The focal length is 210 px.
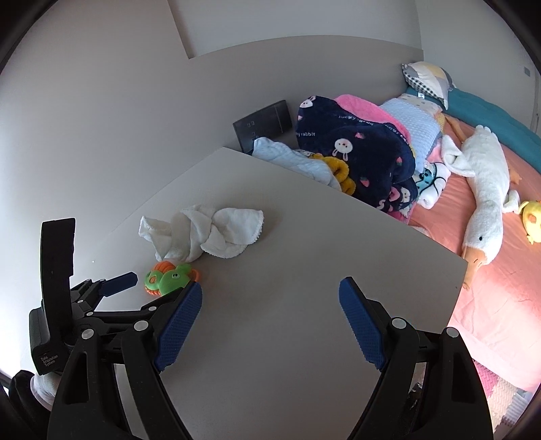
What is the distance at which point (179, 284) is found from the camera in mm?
192

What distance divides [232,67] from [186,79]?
10.8 cm

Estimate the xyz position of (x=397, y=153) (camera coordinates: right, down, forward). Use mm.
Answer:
(248, -145, 333)

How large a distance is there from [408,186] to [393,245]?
28.9 centimetres

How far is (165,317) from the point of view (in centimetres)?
7.7

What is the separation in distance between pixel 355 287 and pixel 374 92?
3.478 feet

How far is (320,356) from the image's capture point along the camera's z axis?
0.14m

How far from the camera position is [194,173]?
1.248 feet

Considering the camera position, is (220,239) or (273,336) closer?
(273,336)

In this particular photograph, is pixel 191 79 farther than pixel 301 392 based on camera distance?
Yes

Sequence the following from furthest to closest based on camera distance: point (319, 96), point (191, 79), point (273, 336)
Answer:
point (319, 96) > point (191, 79) > point (273, 336)

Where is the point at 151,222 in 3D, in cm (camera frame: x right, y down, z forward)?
(-12.8, -0.5, 19.8)

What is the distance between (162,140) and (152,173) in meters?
0.07

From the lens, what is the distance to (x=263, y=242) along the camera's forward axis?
235 mm

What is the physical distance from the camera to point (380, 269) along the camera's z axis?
18.0 cm

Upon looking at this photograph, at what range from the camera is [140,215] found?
33.8 cm

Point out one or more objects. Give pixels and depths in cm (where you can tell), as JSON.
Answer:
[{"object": "dark wall socket panel", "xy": [264, 125], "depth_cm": 46.6}, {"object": "orange sheet", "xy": [490, 304]}, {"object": "navy rabbit blanket", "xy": [358, 152], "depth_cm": 36.6}, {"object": "yellow plush", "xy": [532, 216]}, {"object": "white goose plush", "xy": [483, 202]}]

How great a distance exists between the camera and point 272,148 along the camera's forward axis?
18.19 inches
